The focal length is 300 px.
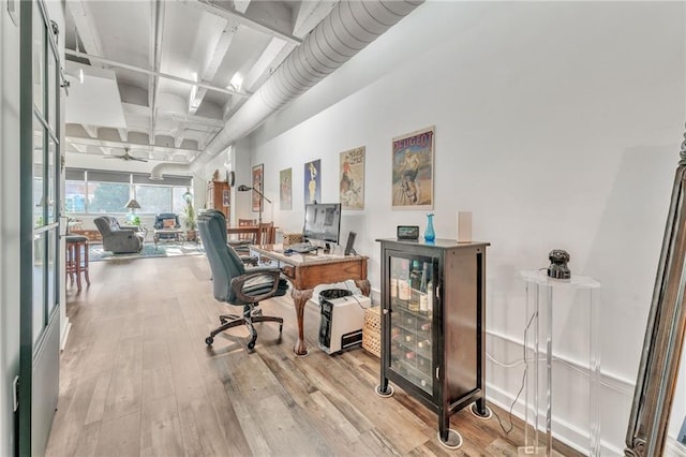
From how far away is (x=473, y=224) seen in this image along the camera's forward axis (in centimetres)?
196

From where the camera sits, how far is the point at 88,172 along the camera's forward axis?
391 inches

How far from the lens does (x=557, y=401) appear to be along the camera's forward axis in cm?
160

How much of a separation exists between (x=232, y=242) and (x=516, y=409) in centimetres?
439

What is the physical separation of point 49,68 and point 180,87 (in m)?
3.49

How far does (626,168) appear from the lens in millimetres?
1339

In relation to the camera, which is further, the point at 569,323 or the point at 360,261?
the point at 360,261

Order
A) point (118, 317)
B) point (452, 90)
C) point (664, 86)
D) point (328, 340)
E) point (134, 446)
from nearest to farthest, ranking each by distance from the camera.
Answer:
point (664, 86)
point (134, 446)
point (452, 90)
point (328, 340)
point (118, 317)

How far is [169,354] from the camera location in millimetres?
2463

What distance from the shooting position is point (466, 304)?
170 centimetres

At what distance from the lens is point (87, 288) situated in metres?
4.39

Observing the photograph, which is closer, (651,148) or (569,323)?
(651,148)

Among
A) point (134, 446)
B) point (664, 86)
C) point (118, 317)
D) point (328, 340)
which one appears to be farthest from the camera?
point (118, 317)

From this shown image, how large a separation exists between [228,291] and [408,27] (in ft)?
8.54

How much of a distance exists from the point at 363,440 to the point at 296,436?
357 mm

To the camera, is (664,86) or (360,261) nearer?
(664,86)

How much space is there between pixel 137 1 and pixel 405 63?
8.37 ft

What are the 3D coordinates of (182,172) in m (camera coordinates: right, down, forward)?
(-5.65, -1.99, 10.54)

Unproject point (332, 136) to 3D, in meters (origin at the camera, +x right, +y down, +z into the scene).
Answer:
(-0.12, -1.04, 3.38)

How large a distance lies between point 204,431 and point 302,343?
0.98m

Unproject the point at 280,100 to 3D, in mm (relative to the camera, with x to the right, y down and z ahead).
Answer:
(-719, -1468, 3424)

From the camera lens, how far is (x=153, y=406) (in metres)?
1.81

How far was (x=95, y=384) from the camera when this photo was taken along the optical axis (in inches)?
79.4
